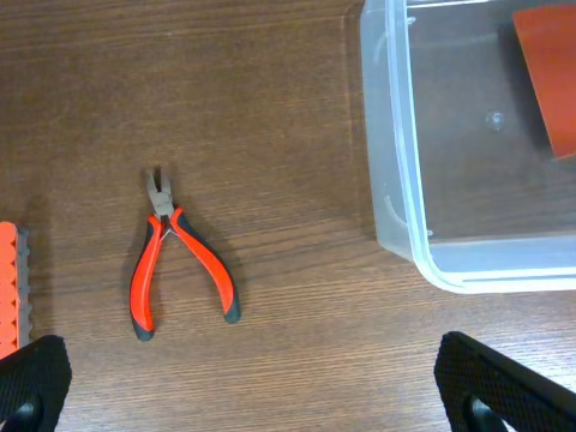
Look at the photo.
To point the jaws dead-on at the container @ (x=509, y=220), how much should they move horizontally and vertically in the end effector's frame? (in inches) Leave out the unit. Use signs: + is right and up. [6.7, -1.7]
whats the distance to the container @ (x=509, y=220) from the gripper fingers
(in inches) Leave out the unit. 9.4
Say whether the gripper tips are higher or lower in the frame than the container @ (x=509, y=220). lower
